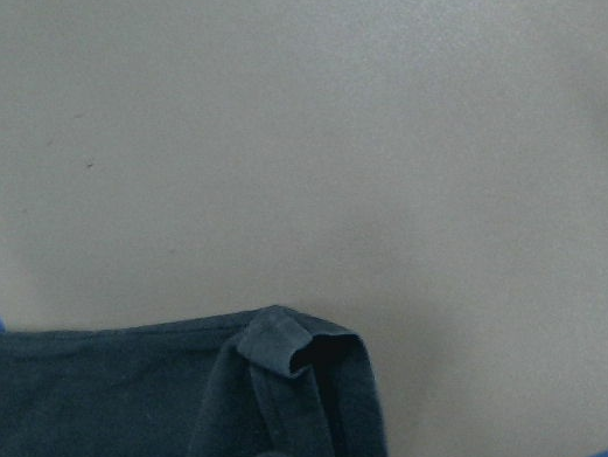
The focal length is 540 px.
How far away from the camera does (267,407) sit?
186mm

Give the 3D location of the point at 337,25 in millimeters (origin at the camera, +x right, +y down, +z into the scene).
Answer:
(13, -77, 205)

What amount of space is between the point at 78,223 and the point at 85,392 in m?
0.070

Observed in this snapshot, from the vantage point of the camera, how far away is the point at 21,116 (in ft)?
0.756

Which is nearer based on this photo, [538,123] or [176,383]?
[538,123]

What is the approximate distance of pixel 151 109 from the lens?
0.720 ft

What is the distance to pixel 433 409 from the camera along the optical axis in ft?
0.660

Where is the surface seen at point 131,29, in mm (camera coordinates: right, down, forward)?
(-70, -81, 221)

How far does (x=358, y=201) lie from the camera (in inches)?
8.08

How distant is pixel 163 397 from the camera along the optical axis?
21.6 centimetres

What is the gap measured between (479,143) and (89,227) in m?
0.159

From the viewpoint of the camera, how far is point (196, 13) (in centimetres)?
21.5

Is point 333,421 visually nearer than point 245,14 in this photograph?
Yes

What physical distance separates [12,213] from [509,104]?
0.207m

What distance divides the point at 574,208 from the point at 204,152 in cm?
13.9

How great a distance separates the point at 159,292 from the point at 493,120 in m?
0.145

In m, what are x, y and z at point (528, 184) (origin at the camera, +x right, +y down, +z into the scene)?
(0.080, -0.016, 0.194)

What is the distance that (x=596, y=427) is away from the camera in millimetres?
191

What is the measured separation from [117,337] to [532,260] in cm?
16.4

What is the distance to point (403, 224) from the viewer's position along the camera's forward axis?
0.202 m
